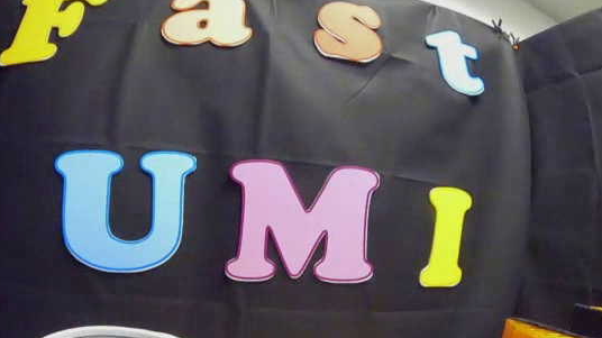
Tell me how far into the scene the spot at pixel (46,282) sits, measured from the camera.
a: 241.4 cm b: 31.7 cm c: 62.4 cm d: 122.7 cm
c
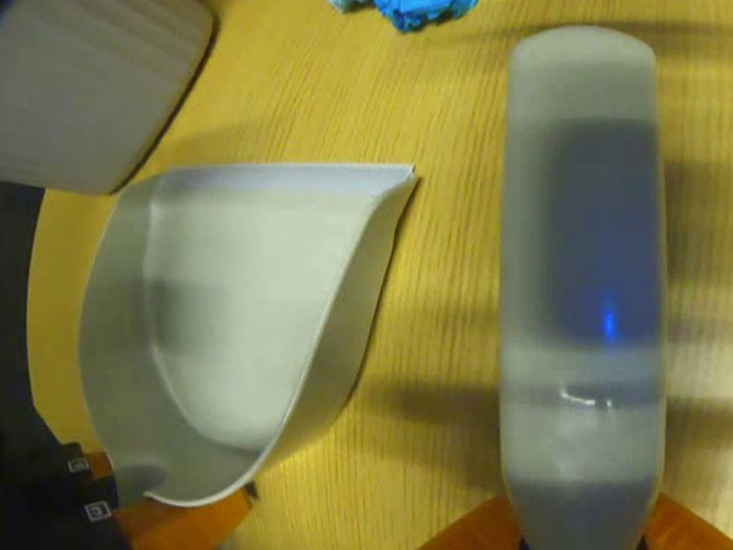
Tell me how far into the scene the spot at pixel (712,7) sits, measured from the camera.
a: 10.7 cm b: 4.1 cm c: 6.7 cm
a
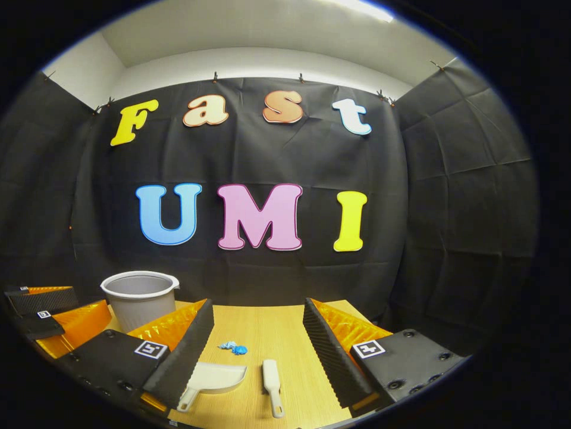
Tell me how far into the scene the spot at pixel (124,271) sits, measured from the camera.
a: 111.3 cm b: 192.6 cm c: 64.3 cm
c
